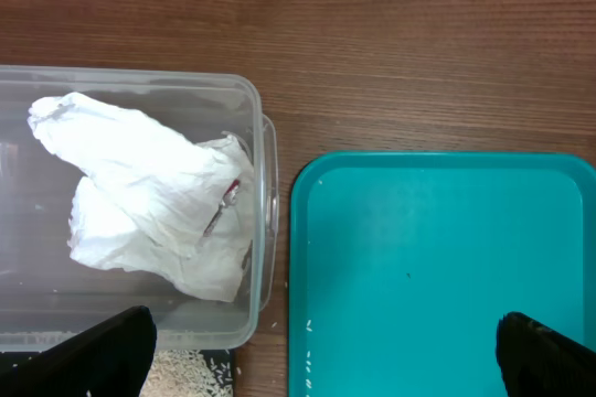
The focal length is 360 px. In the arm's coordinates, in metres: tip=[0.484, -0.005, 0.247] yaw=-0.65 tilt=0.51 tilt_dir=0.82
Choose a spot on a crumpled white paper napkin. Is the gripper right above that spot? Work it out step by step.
Crumpled white paper napkin: at (149, 199)
Going straight down, the gripper lands at: (312, 247)
Offset right in the image ≈ -0.133 m
Offset up in the image ≈ 0.042 m
Image right, in the arm's axes = (cos(yaw), sin(yaw)) = (cos(-0.65), sin(-0.65)) = (0.796, -0.605)
Image up, in the arm's axes = (-sin(yaw), cos(yaw)) = (0.605, 0.796)
Move = offset right × image right + offset up × image up = -0.133 × (0.796, -0.605) + 0.042 × (0.605, 0.796) = (-0.080, 0.114) m
Goal = tip + move = (0.484, -0.005) + (-0.080, 0.114) = (0.404, 0.109) m
Distance to move = √((-0.080)² + 0.114²) = 0.139 m
Lined up (within 0.02 m)? 0.139 ≥ 0.02, so no
